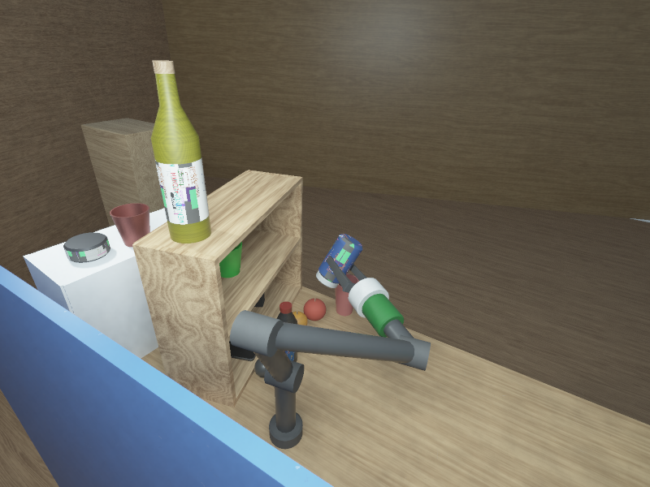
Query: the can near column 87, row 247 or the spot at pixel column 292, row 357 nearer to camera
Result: the can near column 87, row 247
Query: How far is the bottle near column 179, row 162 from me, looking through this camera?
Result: 23.4 inches
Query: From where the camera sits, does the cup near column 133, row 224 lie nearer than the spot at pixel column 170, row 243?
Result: no
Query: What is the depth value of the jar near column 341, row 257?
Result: 34.5 inches
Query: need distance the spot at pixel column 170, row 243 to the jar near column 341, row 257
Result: 15.4 inches
